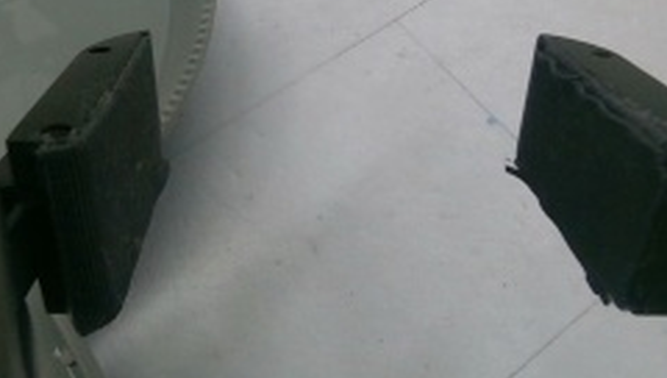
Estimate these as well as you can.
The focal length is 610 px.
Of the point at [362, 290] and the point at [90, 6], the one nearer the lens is the point at [362, 290].
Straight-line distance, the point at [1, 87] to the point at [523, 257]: 6.0 inches.
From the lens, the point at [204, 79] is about 6.8 inches away.
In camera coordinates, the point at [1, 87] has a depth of 6.7 inches.
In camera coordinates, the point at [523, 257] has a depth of 6.0 inches.
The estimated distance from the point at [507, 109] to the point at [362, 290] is 2.6 inches.
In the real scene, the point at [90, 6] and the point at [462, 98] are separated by 4.6 inches, point to point.
